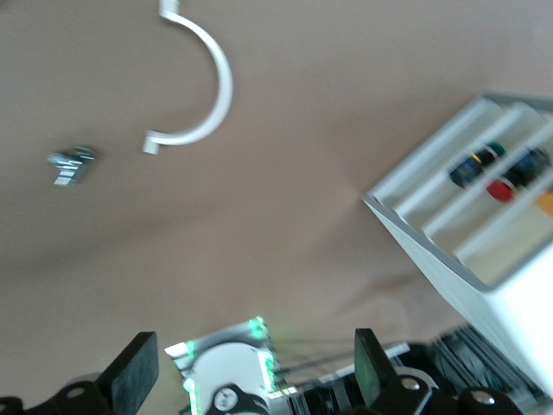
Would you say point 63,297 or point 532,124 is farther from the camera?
point 63,297

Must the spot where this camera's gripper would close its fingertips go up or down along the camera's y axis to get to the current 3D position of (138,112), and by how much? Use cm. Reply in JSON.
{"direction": "up", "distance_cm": 19.6}

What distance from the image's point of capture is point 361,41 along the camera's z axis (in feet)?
1.587

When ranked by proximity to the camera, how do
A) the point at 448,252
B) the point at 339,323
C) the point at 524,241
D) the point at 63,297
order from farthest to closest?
the point at 339,323, the point at 63,297, the point at 448,252, the point at 524,241

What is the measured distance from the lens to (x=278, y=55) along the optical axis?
46.5cm

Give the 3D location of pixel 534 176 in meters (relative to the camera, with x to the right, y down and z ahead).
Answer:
(0.330, -0.045, 0.429)

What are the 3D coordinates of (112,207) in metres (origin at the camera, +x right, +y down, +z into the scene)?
(-0.250, -0.006, 0.500)

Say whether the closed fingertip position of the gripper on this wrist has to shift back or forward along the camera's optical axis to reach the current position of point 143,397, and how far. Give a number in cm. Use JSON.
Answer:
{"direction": "back", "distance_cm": 3.2}

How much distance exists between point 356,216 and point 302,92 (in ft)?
0.813

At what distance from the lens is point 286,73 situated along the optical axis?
47.8cm

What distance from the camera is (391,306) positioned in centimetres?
75.3

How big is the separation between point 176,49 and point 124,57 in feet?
0.214

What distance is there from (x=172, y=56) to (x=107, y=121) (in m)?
0.123

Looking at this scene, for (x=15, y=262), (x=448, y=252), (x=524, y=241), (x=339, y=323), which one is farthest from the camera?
(x=339, y=323)

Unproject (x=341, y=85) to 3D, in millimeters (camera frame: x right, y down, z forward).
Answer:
(95, -191, 505)

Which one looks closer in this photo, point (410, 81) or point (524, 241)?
point (524, 241)

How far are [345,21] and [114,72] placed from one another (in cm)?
31.9

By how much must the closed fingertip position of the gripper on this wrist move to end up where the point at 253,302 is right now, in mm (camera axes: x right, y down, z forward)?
(-39, 113, 483)

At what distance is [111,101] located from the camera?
43.9 cm

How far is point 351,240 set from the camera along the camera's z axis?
64.0cm

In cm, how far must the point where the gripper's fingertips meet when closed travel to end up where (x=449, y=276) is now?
35.5

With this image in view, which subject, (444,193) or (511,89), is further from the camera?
(511,89)

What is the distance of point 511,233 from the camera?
15.53 inches

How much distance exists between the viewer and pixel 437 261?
427 mm

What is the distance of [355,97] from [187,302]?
0.455 metres

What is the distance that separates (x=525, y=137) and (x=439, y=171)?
0.145 metres

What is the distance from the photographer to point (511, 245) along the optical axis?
38.6 centimetres
